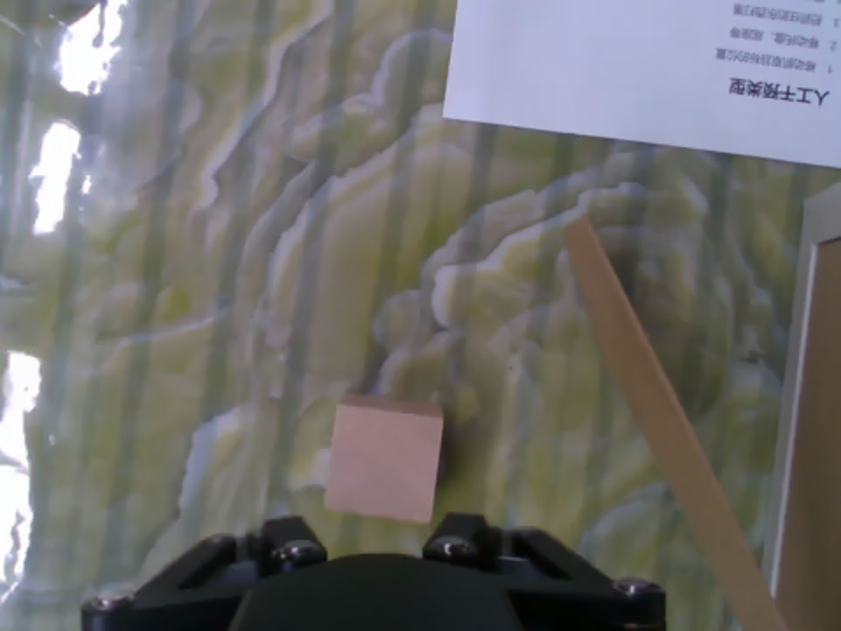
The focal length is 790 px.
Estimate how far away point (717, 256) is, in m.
0.40
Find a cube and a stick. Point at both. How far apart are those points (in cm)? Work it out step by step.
Cube: at (386, 460), depth ~ 35.7 cm
Stick: at (657, 412), depth ~ 33.4 cm
Offset across the image ~ 11.7 cm
Depth offset = 35.7 - 33.4 = 2.3 cm
Distance = sqrt(offset across the image**2 + depth offset**2) = sqrt(11.7**2 + 2.3**2) = 11.9 cm
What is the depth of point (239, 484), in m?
0.40
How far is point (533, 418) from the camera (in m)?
0.40
